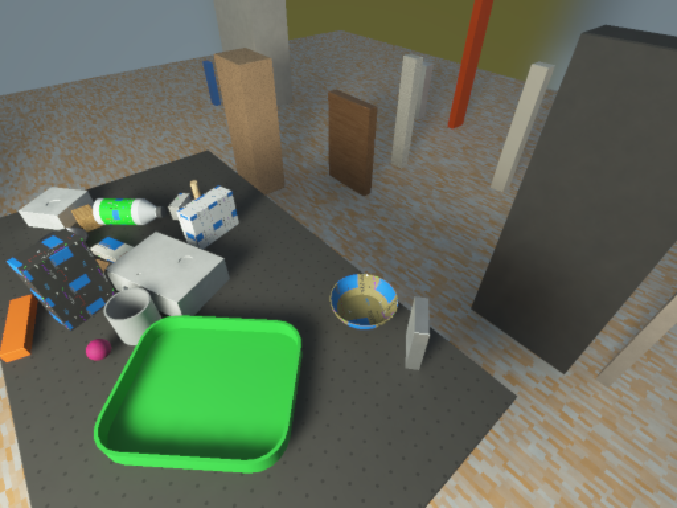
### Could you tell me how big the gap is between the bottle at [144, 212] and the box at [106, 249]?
5.1 cm

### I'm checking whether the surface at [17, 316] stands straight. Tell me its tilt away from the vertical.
90 deg

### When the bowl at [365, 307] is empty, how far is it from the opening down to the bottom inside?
3.9 cm

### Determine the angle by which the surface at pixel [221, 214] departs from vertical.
0 deg

